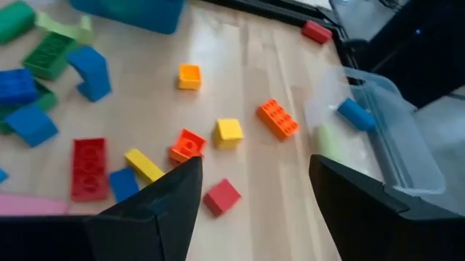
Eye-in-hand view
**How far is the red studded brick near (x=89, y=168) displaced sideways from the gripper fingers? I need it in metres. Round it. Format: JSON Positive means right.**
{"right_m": -0.16}

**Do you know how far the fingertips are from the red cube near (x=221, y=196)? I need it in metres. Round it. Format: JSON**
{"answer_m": 0.17}

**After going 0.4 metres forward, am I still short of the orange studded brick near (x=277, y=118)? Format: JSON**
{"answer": false}

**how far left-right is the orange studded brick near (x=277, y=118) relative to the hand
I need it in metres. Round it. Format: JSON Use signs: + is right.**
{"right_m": 0.06}

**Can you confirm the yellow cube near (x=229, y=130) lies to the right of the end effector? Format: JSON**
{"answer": false}

